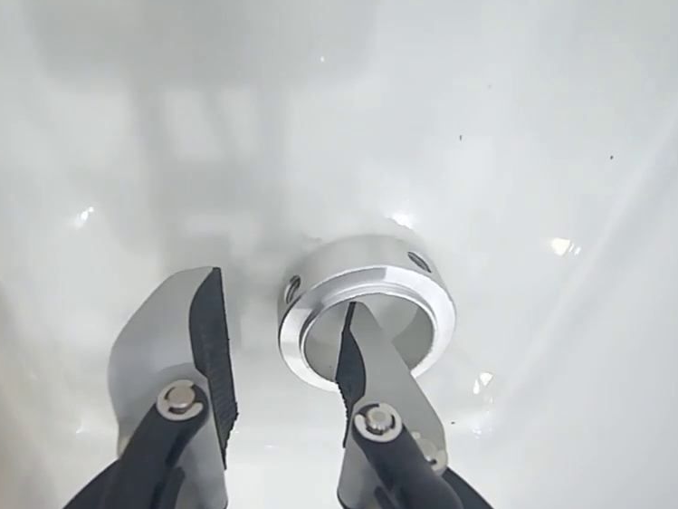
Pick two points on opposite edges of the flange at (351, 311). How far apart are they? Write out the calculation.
Physical size ≈ 4.5 cm
Edges: (279, 323), (448, 295)
Size in the image = √((448 - 279)² + (323 - 295)²) = 171 px
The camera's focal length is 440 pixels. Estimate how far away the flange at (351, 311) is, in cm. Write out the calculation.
Depth = focal length × physical size / size in the image = 440 × 4.5 / 171 = 11.6 cm
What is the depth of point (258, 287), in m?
0.125
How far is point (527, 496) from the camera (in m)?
0.223
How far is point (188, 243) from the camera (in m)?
0.115
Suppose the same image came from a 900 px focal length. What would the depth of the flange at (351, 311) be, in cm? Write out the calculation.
Depth = focal length × physical size / size in the image = 900 × 4.5 / 171 = 23.7 cm
